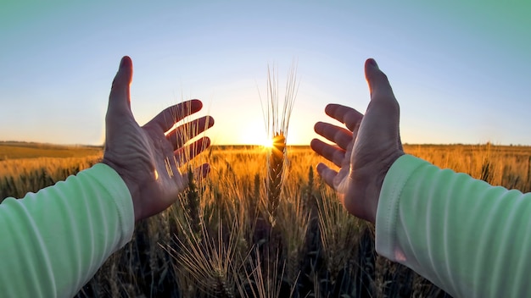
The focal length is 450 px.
Okay, how far behind the spot at (492, 212) does the spot at (92, 210) sit? Give it in cm. Number only.
6.2
How far away from the viewer does the sleeve cuff at (393, 206) sit? Give it in cm. Number only.
45.7
So is the spot at (25, 222) further from the camera than 30 centimetres, would you say?
yes
Depth of the spot at (91, 247) from the viewer? Give it in cm. Number only.
44.1
